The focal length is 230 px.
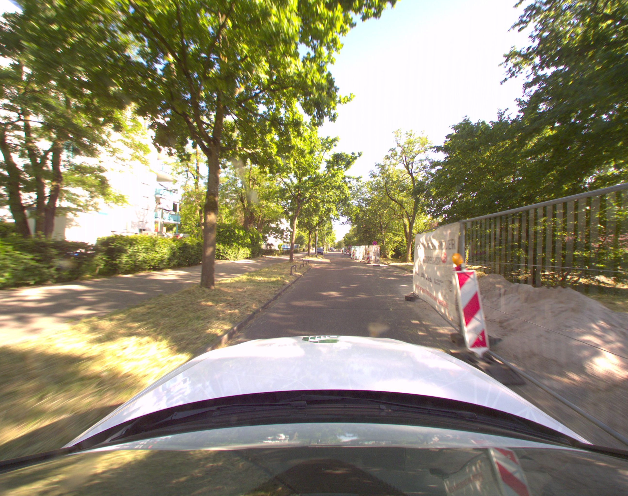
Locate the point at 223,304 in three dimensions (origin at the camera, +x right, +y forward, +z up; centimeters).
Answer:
(-217, 537, -131)

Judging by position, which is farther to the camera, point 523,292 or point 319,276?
point 319,276

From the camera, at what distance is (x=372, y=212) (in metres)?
37.1

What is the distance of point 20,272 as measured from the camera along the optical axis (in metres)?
6.14

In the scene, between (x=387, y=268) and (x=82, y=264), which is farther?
(x=387, y=268)

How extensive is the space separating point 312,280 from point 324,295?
12.2ft

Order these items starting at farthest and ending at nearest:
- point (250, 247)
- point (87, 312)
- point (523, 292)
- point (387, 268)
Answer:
point (250, 247) > point (387, 268) > point (523, 292) > point (87, 312)

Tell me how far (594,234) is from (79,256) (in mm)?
18313

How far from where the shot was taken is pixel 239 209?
86.9ft

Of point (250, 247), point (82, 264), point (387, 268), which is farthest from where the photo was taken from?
point (250, 247)

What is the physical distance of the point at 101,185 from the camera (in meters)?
10.8

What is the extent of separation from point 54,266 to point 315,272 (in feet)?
36.1

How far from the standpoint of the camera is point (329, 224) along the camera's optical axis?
4571 centimetres

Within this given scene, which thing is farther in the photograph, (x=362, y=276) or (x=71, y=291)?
(x=362, y=276)

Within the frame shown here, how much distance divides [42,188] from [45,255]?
5480 millimetres

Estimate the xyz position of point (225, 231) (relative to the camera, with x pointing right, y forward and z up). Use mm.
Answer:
(-7934, 19978, 1242)

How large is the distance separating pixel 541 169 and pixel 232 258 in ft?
61.9

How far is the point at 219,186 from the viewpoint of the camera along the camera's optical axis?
697cm

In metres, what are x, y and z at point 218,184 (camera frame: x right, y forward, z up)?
(-2.96, 7.00, 1.82)

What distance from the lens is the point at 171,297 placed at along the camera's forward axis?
19.0 ft

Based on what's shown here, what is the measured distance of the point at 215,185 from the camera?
268 inches

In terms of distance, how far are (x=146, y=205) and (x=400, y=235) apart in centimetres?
3227

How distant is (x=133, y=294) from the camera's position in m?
6.31
